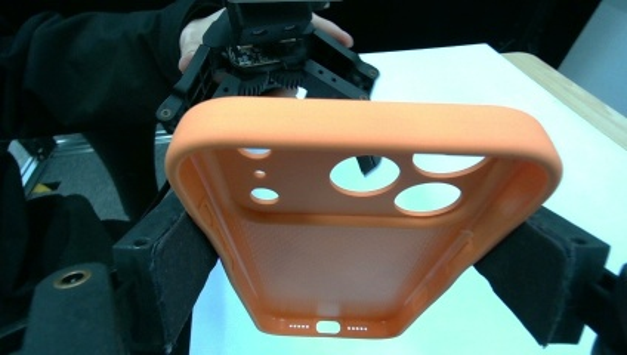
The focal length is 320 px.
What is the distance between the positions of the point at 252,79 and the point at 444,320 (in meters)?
0.229

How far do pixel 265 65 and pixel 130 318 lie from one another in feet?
0.551

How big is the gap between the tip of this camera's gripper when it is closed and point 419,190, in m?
0.256

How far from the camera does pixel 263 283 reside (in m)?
0.124

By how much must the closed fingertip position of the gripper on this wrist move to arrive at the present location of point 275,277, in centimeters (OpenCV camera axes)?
(-2.2, 3.0, 0.4)

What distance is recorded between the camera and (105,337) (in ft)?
0.155

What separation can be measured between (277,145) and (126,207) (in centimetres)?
59.3

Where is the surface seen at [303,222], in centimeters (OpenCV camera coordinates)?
(-0.2, 1.2, 8.2)

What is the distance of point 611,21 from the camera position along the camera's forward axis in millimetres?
1283

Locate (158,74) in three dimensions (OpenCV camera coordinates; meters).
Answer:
(-0.143, -0.095, 0.298)

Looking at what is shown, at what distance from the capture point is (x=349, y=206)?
7.8cm

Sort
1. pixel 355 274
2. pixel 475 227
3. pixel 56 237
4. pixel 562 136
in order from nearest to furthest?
pixel 475 227, pixel 355 274, pixel 56 237, pixel 562 136

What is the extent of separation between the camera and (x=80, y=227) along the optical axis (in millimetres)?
316

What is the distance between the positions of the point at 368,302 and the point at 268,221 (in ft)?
0.272

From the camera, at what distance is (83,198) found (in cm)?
36.9

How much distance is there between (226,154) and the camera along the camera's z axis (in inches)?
2.53

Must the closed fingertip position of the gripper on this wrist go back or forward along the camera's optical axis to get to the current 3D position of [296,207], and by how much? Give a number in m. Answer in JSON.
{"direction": "back", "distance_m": 0.033}

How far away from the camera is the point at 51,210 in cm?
33.9

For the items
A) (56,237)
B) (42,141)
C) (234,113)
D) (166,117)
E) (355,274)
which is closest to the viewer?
(234,113)

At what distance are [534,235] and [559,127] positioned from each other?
45.5cm

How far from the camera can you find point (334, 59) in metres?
0.215

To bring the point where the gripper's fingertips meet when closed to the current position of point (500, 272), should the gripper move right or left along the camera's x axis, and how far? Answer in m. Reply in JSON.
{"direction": "right", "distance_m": 0.039}

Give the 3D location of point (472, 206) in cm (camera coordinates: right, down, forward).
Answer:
(3.7, 0.7, 7.5)

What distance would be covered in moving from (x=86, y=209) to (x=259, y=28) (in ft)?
0.996

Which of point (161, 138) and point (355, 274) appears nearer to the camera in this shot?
point (355, 274)

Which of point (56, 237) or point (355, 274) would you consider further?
point (56, 237)
